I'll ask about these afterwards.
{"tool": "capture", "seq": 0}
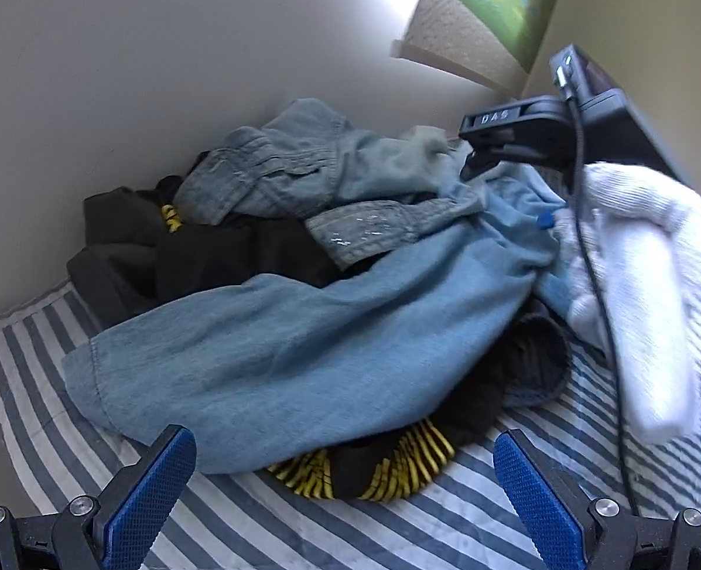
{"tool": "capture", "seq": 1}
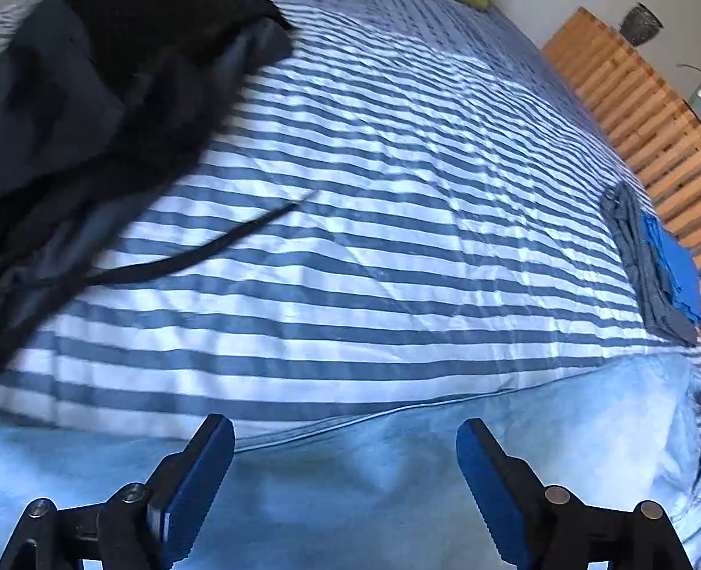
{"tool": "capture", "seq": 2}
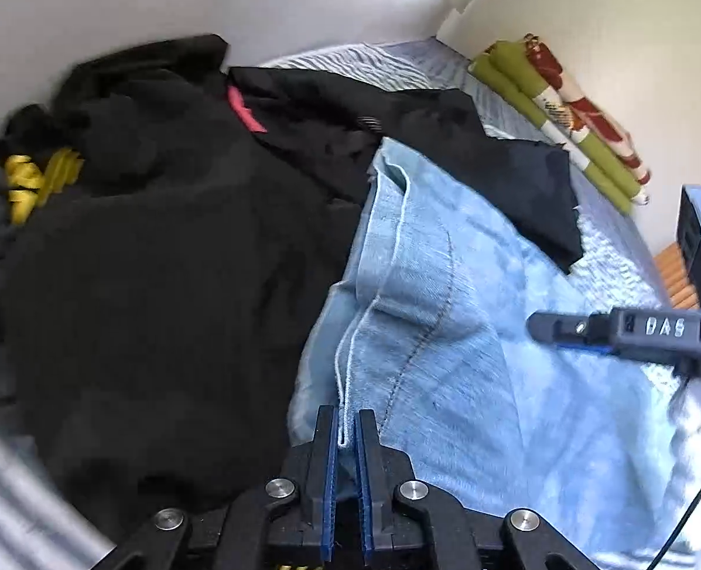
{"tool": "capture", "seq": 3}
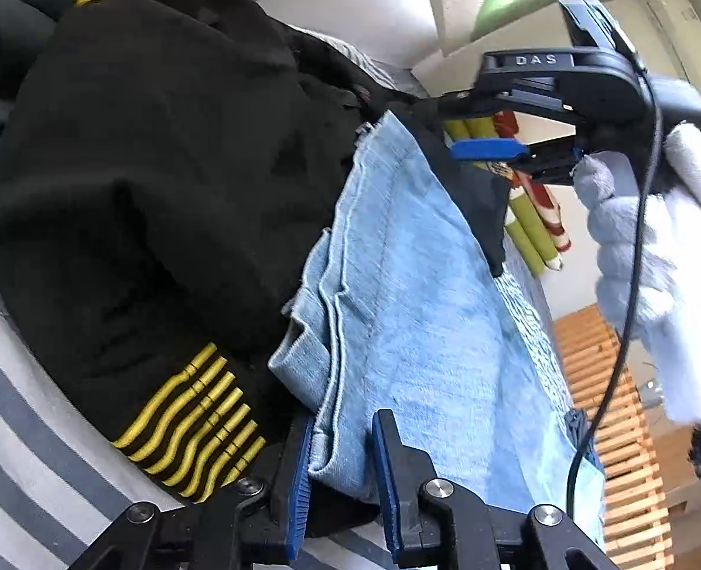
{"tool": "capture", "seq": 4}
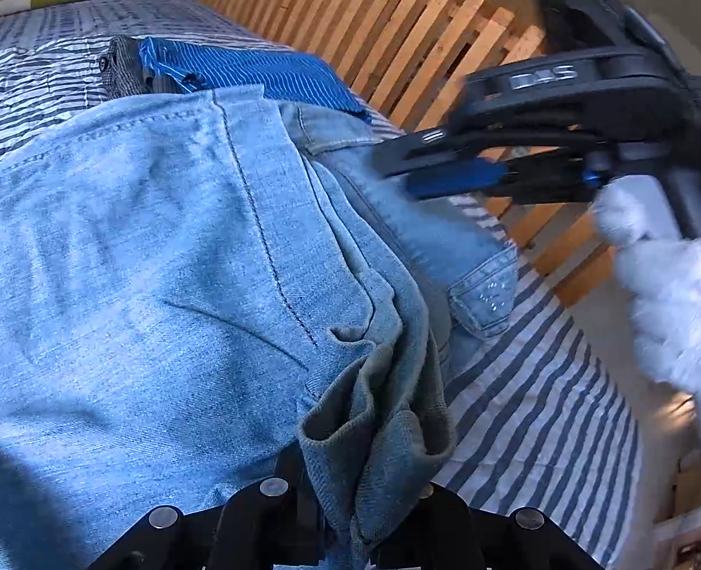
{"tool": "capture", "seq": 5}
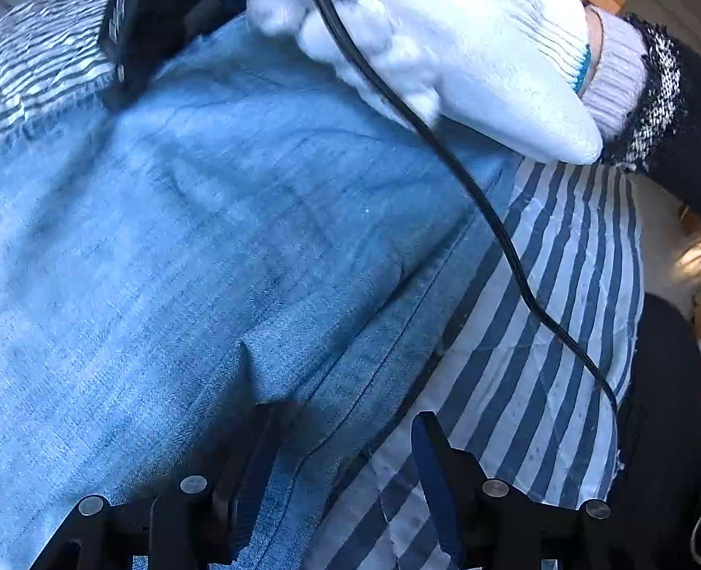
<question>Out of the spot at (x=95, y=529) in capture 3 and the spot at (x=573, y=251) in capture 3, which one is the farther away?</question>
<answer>spot at (x=573, y=251) in capture 3</answer>
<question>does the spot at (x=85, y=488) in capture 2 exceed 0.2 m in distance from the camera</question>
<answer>no</answer>
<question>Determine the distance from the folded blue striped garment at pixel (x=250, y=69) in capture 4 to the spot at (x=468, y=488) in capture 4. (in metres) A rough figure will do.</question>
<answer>0.35</answer>
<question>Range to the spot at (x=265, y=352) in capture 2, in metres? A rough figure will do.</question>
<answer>0.15</answer>
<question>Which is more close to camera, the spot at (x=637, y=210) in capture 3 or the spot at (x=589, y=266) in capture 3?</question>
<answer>spot at (x=637, y=210) in capture 3</answer>
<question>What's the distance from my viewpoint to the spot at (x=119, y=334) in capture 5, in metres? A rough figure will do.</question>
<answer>0.13</answer>
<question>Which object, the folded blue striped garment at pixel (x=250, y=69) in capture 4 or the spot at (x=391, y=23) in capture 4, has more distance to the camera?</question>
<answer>spot at (x=391, y=23) in capture 4</answer>
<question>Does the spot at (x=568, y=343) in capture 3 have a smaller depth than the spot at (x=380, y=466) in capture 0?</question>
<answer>no</answer>
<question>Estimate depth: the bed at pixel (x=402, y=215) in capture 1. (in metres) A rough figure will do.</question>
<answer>0.27</answer>
